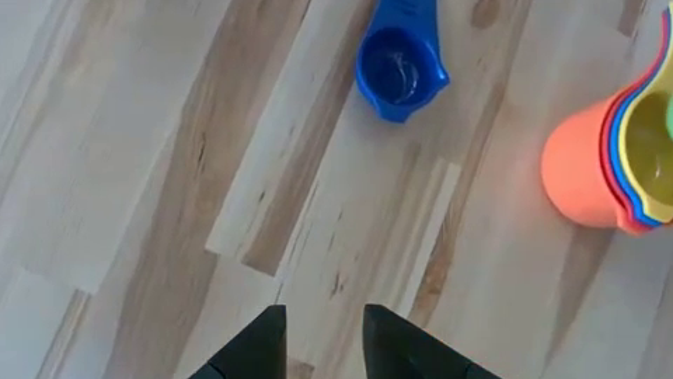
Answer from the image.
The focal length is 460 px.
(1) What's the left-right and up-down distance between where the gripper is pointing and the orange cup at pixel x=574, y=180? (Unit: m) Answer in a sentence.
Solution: To line the gripper up with the orange cup at pixel x=574, y=180, it should move 0.163 m to the right and 0.001 m up.
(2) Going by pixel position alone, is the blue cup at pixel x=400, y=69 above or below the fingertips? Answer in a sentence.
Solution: The blue cup at pixel x=400, y=69 appears above the fingertips in the shot.
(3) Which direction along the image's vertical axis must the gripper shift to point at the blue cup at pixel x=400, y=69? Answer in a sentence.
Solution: To face the blue cup at pixel x=400, y=69 head-on, the arm should shift in its camera frame up.
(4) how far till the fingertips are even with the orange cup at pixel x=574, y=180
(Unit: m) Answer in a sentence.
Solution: The axial distance from the jaws to the orange cup at pixel x=574, y=180 is 0.176 m.
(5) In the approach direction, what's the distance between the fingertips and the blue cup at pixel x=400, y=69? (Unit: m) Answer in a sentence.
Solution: The approach-axis offset between the TCP and the blue cup at pixel x=400, y=69 is 0.209 m.
